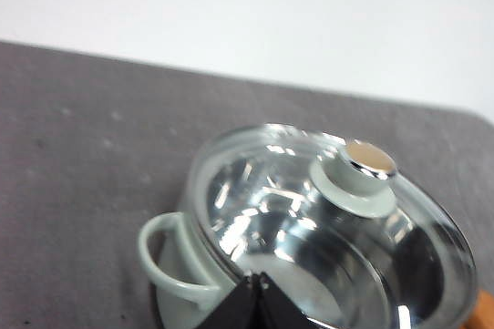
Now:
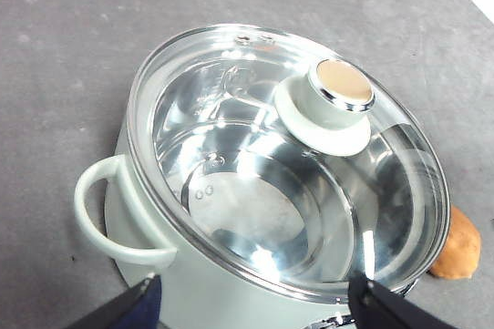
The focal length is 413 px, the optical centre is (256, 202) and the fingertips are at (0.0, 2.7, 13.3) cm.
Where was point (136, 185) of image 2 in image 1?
[190, 236]
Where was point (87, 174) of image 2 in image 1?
[151, 223]
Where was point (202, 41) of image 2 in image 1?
[251, 137]
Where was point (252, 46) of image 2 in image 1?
[291, 143]
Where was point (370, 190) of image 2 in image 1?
[398, 265]
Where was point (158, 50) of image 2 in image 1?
[214, 139]
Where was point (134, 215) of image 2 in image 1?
[186, 261]
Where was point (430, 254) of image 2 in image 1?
[461, 315]
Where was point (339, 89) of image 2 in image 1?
[366, 162]
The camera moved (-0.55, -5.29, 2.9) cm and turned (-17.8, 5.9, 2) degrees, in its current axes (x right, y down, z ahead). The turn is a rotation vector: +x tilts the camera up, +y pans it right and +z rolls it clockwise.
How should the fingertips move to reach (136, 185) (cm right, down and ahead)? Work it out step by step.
Match in image 1: (190, 236)
Lens distortion: small
Without the rotation = (190, 236) rotated by (17.8, -5.9, -2) degrees = (142, 108)
Disparity in y = 108 - 185 = -77 px
Pixels from centre = 108 - 202 = -94 px
Depth = (focal length * move down - pixels from centre * move ahead) / disparity = (413 * (-5.29) - (-94) * 2.9) / (-77) = (-2184.77 - (-272.6)) / (-77) = -1912.17 / (-77) = 24.8 cm
Right of the camera = (x - centre x) * depth / focal length = (136 - 256) * 24.8 / 413 = -7.2 cm
Down from the camera = (y - centre y) * depth / focal length = (185 - 202) * 24.8 / 413 = -1.0 cm
From the fingertips = (right, down, depth) - fingertips = (-7.2, -1.0, 24.8) - (0.0, 2.7, 13.3) = (-7.2, -3.7, 11.5) cm
Would the fingertips close on that exact spot? no
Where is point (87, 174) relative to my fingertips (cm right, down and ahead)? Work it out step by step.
Match in image 1: (151, 223)
Lens distortion: small
Without the rotation = (151, 223) rotated by (17.8, -5.9, -2) degrees = (98, 95)
Disparity in y = 95 - 174 = -79 px
Pixels from centre = 95 - 202 = -107 px
Depth = (focal length * move down - pixels from centre * move ahead) / disparity = (413 * (-5.29) - (-107) * 2.9) / (-79) = (-2184.77 - (-310.3)) / (-79) = -1874.47 / (-79) = 23.7 cm
Right of the camera = (x - centre x) * depth / focal length = (87 - 256) * 23.7 / 413 = -9.7 cm
Down from the camera = (y - centre y) * depth / focal length = (174 - 202) * 23.7 / 413 = -1.6 cm
From the fingertips = (right, down, depth) - fingertips = (-9.7, -1.6, 23.7) - (0.0, 2.7, 13.3) = (-9.7, -4.3, 10.4) cm
Would the fingertips close on that exact spot? no
